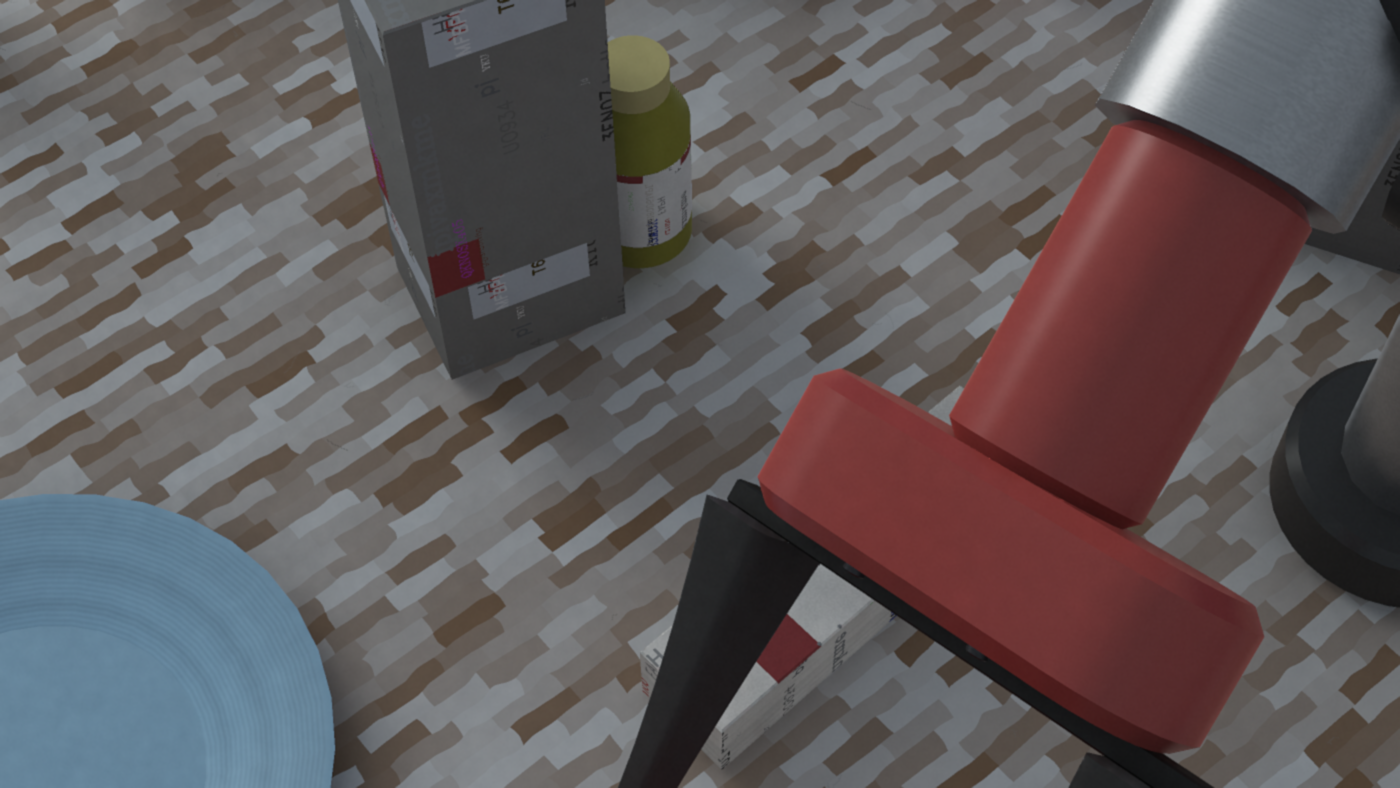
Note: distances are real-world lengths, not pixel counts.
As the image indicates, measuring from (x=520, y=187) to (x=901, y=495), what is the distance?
376mm

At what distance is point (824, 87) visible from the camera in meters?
0.922

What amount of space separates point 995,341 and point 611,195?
15.19 inches

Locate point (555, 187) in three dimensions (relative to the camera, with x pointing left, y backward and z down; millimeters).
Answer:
(55, -764, -79)

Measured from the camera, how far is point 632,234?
2.773 ft

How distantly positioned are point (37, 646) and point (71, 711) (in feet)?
0.106

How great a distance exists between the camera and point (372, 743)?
0.745 metres

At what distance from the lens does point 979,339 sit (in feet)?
2.766

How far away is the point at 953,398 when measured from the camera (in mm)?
786

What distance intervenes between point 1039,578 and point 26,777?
0.478 meters

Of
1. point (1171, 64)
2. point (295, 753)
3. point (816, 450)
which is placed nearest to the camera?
point (1171, 64)

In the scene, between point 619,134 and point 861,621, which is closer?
point 861,621

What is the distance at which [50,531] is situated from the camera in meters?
0.777

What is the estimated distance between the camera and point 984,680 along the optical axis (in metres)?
0.757

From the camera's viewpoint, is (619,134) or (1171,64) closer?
(1171,64)

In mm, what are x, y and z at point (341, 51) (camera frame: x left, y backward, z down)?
(168, -936, -160)

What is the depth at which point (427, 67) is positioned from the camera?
683 millimetres

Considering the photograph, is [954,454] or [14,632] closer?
[954,454]

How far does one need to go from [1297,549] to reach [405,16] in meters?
0.396

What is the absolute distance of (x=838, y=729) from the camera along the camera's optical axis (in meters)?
0.746

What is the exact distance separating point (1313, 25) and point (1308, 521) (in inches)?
16.31

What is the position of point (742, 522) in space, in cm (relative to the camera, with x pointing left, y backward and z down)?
(-0.9, -44.2, 2.8)

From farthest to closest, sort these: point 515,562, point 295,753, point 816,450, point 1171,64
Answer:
point 515,562 → point 295,753 → point 816,450 → point 1171,64
